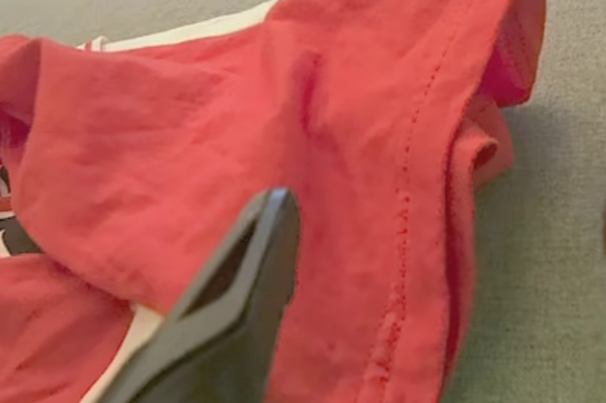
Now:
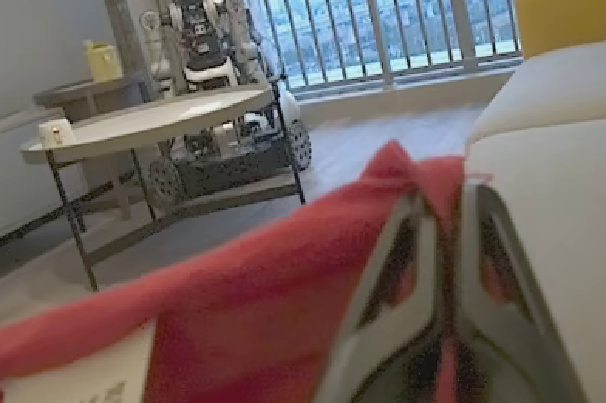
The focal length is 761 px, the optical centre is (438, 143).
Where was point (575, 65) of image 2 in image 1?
out of view
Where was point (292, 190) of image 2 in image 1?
out of view
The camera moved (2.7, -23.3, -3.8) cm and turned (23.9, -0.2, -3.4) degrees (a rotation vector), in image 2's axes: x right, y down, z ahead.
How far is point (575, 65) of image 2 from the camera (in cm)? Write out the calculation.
In image 1: out of view, so can't triangulate
Depth by eye ≈ 238.8 cm
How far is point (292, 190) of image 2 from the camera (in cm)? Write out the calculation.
In image 1: out of view, so can't triangulate
Depth by eye ≈ 273.7 cm
